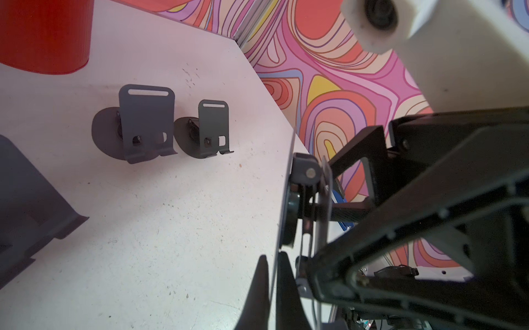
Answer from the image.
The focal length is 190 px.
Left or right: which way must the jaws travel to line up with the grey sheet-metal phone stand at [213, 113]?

Left.

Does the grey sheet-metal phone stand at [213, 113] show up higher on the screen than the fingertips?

Yes.

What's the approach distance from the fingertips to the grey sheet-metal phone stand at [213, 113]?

23 cm.

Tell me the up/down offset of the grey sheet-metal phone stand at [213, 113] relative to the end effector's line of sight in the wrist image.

2 cm up.

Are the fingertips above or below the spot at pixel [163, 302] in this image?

Above.

